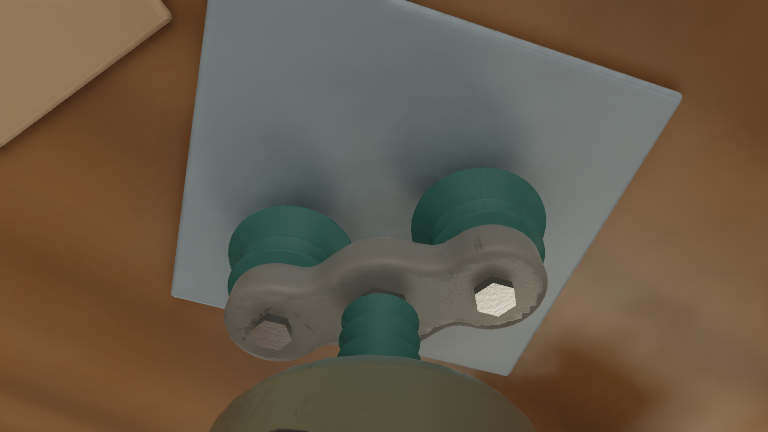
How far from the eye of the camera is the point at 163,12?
0.380ft

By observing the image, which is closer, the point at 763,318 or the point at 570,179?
the point at 570,179

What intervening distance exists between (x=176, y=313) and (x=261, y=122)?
7.4cm

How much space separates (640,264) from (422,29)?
0.09 metres

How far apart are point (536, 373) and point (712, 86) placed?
3.98 inches

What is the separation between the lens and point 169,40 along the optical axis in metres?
0.12

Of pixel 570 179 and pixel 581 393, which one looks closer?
pixel 570 179

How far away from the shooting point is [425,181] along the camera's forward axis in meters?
0.14

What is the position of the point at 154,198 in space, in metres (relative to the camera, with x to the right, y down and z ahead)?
(-0.062, -0.005, 0.144)

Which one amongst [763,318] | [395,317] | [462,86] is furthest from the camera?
[763,318]

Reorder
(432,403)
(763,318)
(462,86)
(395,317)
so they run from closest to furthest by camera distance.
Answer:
1. (432,403)
2. (395,317)
3. (462,86)
4. (763,318)

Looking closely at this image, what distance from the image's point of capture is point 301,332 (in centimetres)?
11.6

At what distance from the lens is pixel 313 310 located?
0.11 m

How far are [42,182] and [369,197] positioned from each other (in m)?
0.09

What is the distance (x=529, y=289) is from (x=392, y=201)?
1.79 inches

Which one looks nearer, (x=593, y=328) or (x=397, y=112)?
(x=397, y=112)

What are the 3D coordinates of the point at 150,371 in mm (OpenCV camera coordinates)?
(-79, 53, 179)

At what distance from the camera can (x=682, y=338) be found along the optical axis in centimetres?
16.7

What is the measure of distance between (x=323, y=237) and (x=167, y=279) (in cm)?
5.9

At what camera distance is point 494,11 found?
0.12 m

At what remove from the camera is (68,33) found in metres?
0.12

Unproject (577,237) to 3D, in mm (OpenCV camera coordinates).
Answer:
(53, 6, 144)

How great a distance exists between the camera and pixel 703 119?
0.13 m
